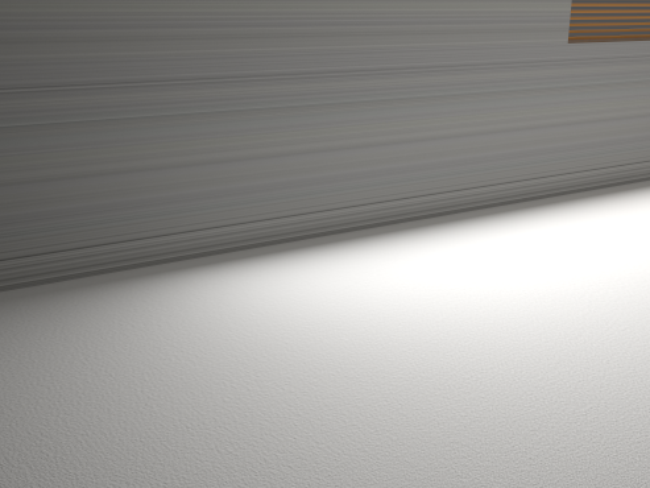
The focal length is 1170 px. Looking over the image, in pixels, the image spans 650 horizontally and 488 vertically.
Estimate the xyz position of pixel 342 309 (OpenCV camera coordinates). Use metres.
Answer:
(0.05, 0.19, 3.44)

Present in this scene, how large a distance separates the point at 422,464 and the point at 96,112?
163 centimetres

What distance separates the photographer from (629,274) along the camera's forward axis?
12.8 ft

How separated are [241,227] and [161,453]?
1.56 m

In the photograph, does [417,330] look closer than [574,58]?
Yes

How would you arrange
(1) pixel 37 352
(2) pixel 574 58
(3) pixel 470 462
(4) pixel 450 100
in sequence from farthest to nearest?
(2) pixel 574 58 → (4) pixel 450 100 → (1) pixel 37 352 → (3) pixel 470 462

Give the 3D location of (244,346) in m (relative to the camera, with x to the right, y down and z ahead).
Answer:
(-0.21, 0.27, 3.12)

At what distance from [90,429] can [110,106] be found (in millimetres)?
1266

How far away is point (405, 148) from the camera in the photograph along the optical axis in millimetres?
4373

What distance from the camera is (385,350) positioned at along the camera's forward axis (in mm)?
3129

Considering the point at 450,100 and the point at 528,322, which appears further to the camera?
the point at 450,100

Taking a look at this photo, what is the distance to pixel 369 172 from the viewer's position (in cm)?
429

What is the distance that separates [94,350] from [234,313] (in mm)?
463

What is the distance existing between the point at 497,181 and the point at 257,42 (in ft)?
4.47

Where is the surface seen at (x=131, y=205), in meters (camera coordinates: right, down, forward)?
(-0.60, -0.12, 3.69)

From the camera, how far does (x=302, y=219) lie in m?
4.14

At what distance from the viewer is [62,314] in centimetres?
331

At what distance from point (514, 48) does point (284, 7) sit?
1172 mm

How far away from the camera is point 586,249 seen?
4186 mm

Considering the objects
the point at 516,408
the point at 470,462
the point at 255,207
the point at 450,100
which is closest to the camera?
the point at 470,462

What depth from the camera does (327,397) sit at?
9.21 feet

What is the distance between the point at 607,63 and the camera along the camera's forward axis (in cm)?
503

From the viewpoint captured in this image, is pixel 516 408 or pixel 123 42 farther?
pixel 123 42
